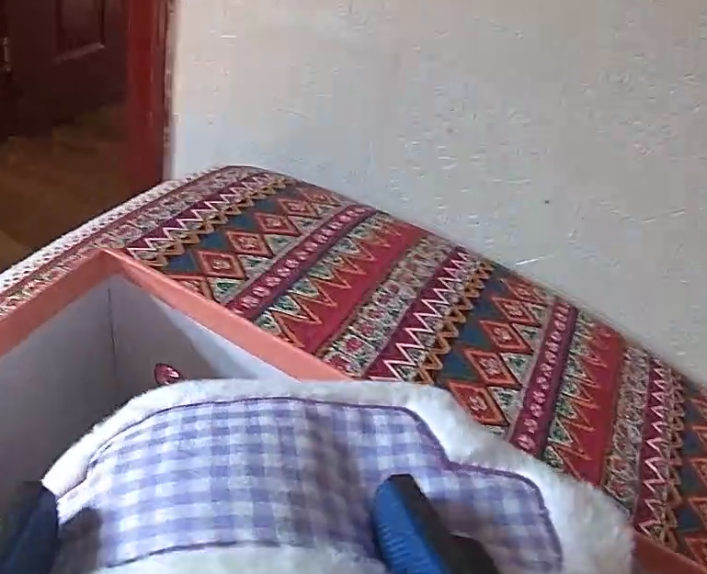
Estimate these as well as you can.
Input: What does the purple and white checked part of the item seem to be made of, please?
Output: Woven fabric
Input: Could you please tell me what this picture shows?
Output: It shows a blue and black gripper at a fluffy white item with purple and white checked fabric, over an open box beside a colourful patterned cloth.
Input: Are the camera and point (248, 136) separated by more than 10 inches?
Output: Yes.
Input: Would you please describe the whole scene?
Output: An open box with an orange-pink rim sits on a surface covered with a brightly patterned cloth of zigzags and diamonds. A fluffy white item with a purple and white checked panel is at the box, with blue and black gripper fingers close to it. Behind are a pale wall and, at the upper left, a dark red door and a brown floor.
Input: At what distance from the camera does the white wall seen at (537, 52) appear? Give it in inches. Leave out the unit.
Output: 19.3
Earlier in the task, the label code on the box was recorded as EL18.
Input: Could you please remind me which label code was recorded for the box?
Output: The recorded label code was EL18.
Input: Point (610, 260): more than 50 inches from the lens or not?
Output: No.
